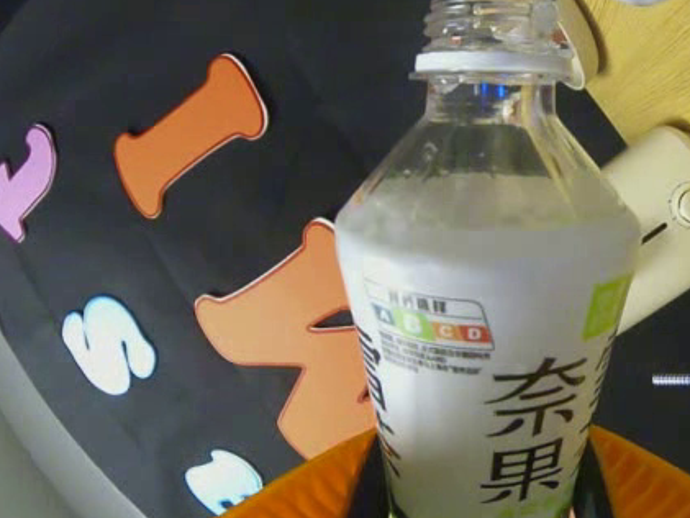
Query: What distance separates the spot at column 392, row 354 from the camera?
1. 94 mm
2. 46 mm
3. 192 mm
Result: 1
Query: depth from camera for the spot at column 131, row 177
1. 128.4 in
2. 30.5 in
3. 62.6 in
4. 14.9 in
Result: 2
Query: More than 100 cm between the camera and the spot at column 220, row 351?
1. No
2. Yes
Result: 1
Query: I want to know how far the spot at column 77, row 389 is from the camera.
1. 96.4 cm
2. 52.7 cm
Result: 1
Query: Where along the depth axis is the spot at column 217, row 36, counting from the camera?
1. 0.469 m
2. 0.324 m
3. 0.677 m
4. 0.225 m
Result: 3
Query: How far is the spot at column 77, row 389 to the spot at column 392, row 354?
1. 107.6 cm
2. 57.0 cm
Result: 1
